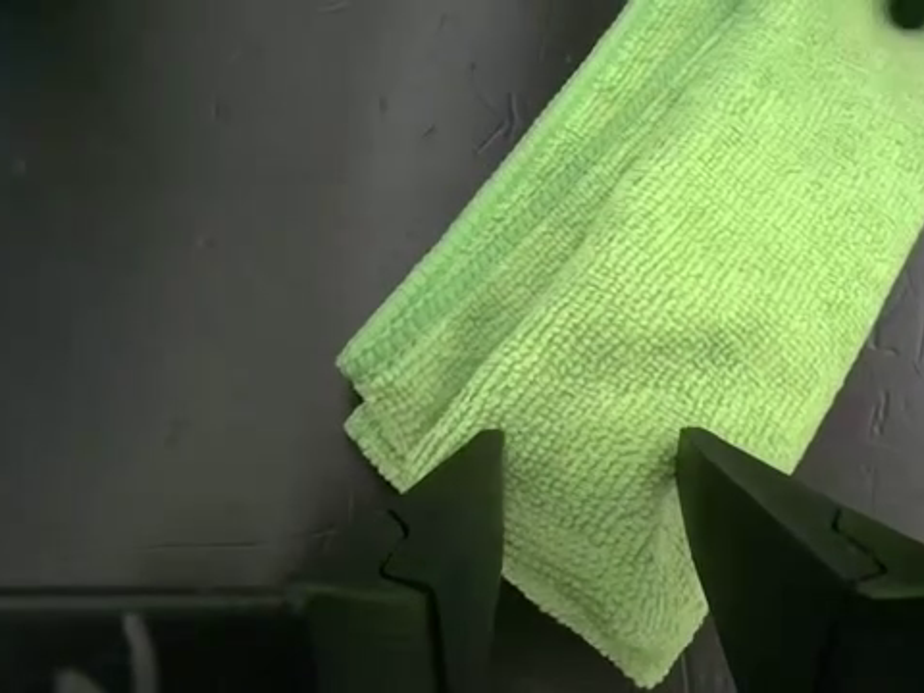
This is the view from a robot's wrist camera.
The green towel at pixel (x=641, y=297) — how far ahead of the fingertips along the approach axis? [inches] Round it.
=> 1 inch
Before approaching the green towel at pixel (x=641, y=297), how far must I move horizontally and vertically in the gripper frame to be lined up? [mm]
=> Right: 10 millimetres; up: 23 millimetres
